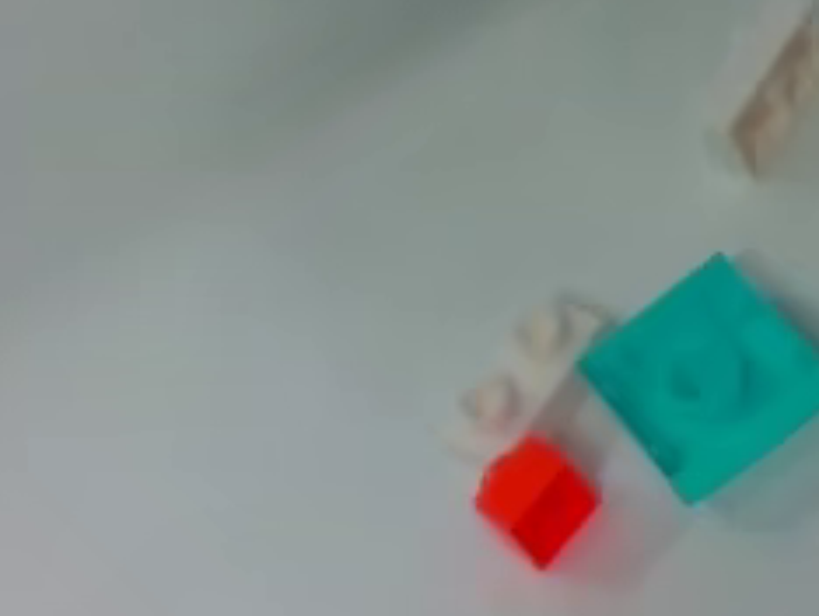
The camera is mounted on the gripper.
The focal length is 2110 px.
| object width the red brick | 1.9 cm |
